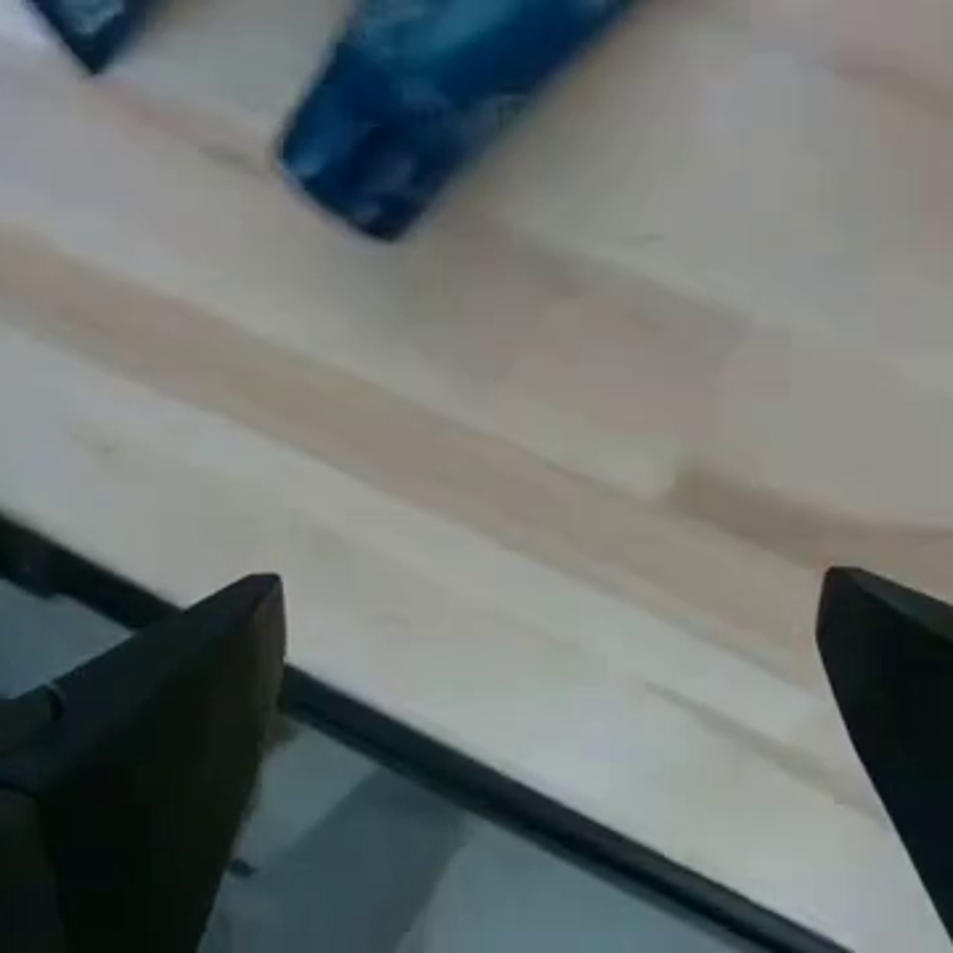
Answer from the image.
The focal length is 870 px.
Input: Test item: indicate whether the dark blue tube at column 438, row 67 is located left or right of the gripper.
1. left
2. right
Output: 1.
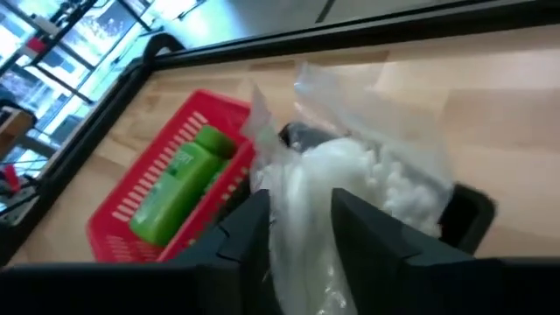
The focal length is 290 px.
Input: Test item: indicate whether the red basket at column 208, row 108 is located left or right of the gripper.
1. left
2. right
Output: 1.
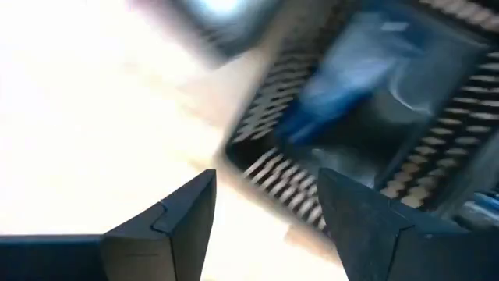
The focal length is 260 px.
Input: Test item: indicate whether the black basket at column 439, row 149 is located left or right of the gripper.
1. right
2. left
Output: 1.
